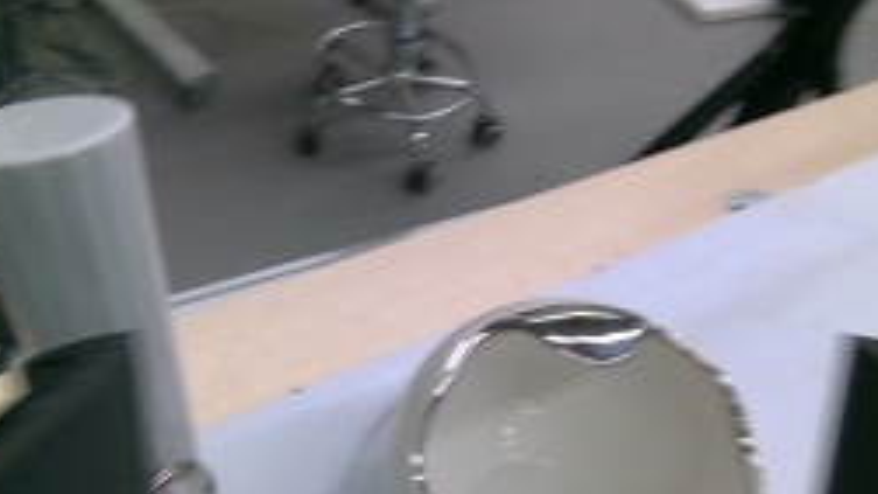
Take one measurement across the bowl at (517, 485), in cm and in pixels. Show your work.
Real size ≈ 13.3 cm
Endpoints: (386, 485), (760, 485)
Size in pixels = 760 − 386 = 374 px
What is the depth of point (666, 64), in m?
1.866
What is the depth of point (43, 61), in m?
1.511
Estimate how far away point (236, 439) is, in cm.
34.8
